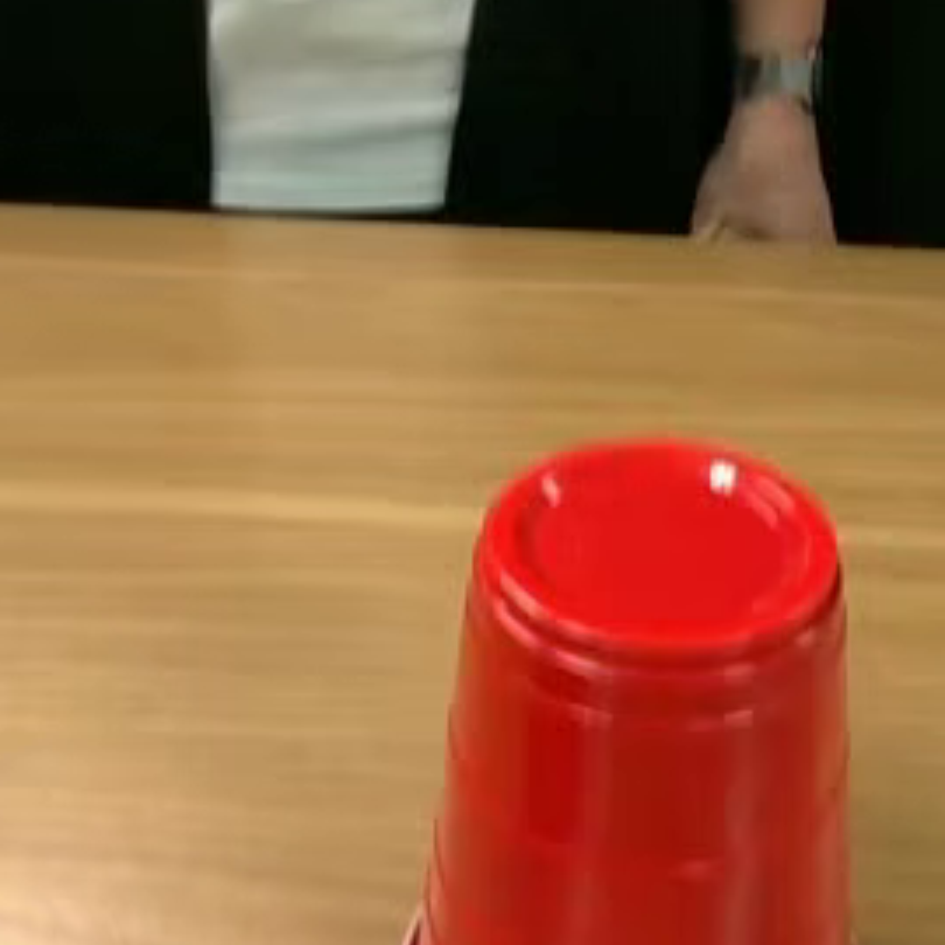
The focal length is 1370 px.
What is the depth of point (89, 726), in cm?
34.6
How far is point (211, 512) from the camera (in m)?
0.431
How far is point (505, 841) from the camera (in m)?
0.229
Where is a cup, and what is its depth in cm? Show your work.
Position in the image: (631, 939)
Opposite edges: (446, 782), (845, 782)
Size in pixels = 845 − 446 = 399 px
Real size ≈ 7.0 cm
Distance = focal length × real size / size in pixels = 1370 × 7.0 / 399 = 24.0 cm
